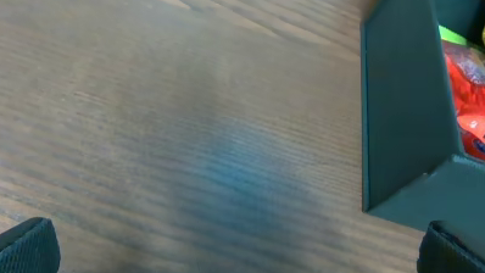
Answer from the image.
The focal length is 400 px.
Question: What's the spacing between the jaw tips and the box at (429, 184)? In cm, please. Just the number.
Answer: 14.5

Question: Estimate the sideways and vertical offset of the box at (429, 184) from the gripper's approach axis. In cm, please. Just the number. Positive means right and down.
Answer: 9.9, 5.4

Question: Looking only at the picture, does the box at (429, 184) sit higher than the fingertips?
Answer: yes

